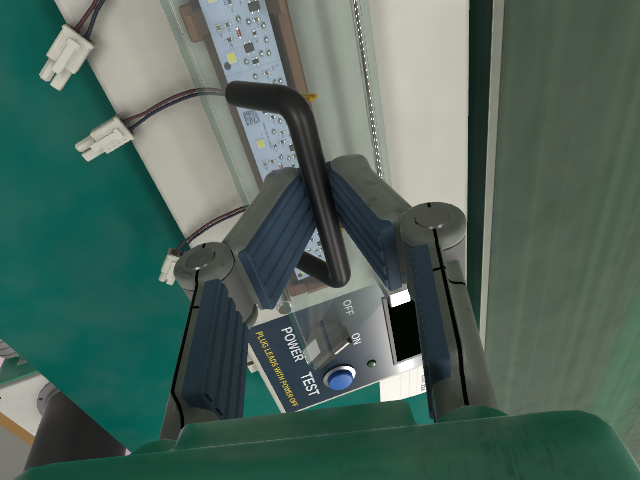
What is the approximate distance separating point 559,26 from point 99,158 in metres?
0.286

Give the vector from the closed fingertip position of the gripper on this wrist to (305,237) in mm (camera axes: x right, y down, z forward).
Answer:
(-5, 10, 0)

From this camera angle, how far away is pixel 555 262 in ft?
1.176

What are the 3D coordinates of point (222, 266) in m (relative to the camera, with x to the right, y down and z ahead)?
(-0.024, 0.006, 0.095)

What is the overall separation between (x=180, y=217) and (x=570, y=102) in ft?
0.863

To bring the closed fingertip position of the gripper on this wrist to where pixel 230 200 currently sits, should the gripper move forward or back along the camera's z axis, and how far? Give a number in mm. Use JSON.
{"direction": "forward", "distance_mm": 87}

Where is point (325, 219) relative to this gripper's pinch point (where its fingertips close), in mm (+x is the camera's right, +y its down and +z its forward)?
(1, 4, 0)

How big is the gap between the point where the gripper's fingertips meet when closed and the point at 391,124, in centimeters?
10.7

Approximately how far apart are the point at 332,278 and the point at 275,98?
6.7 cm

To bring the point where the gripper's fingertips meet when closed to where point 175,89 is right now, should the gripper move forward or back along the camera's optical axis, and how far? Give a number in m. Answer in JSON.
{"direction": "forward", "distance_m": 0.050}

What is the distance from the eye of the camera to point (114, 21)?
15.7cm

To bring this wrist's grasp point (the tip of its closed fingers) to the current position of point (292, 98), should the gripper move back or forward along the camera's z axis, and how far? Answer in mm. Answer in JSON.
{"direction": "back", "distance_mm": 21}

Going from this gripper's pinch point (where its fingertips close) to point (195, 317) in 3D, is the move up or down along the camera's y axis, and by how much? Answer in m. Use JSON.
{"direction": "down", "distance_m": 0.028}

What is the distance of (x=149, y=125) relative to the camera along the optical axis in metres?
0.182

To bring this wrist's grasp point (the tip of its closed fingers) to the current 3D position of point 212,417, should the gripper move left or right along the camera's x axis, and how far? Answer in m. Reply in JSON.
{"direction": "left", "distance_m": 0.021}

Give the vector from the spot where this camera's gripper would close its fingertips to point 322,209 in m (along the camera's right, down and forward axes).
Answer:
(0.000, 0.001, -0.002)

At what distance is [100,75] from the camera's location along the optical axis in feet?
0.547

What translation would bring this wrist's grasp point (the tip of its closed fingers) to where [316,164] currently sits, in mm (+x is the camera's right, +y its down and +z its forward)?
(-2, -11, -12)

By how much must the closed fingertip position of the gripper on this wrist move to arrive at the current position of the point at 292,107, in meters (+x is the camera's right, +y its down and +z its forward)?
(-0.008, -0.025, -0.021)

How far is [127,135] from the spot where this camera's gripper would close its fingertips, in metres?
0.106
